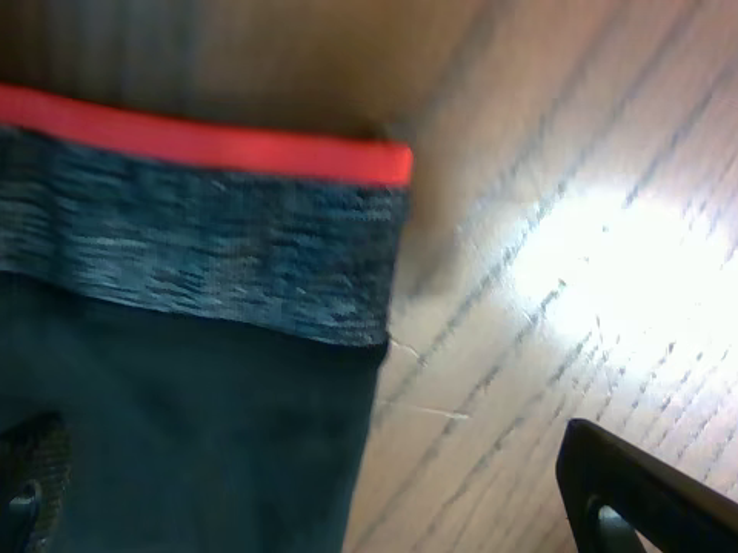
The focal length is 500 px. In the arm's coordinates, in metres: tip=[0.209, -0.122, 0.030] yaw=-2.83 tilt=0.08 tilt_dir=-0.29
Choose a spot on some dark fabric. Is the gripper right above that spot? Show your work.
Dark fabric: at (262, 251)
Going straight down, the gripper lands at: (324, 352)
Error right in the image: about -0.015 m
Error up in the image: about 0.029 m
Image right, in the arm's axes = (cos(yaw), sin(yaw)) = (cos(-2.83), sin(-2.83)) = (-0.952, -0.307)
Image up, in the arm's axes = (-sin(yaw), cos(yaw)) = (0.307, -0.952)
Move = error right * image right + error up * image up = -0.015 * (-0.952, -0.307) + 0.029 * (0.307, -0.952) = (0.023, -0.023) m
New position = tip + move = (0.209, -0.122) + (0.023, -0.023) = (0.232, -0.145) m
Distance to move = sqrt(0.023^2 + (-0.023)^2) = 0.033 m
Lined up (within 0.02 m)? 0.033 >= 0.02, so no
